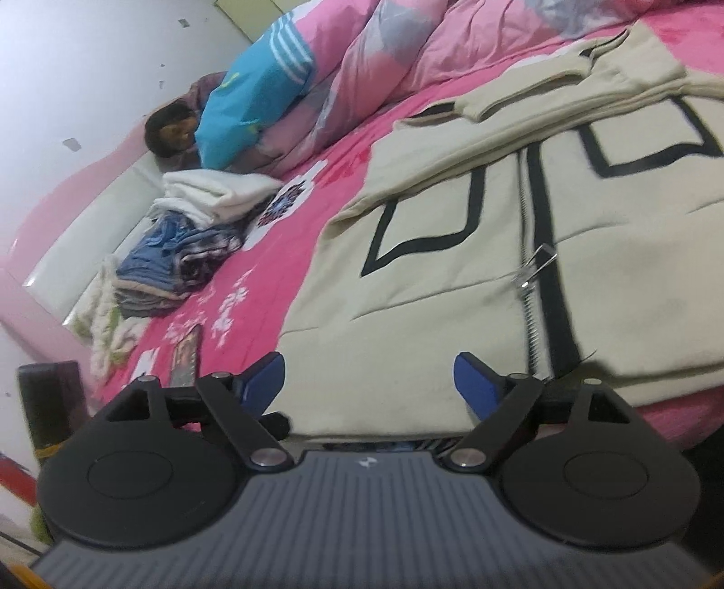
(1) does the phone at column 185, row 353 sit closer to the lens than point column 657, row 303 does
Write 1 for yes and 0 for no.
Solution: 0
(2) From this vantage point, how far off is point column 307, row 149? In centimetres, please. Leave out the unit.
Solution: 78.3
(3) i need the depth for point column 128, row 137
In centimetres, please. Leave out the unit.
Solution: 105.9
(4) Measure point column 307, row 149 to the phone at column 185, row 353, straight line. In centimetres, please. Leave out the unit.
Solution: 56.4
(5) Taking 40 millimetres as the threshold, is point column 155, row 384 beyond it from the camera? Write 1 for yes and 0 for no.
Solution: 1
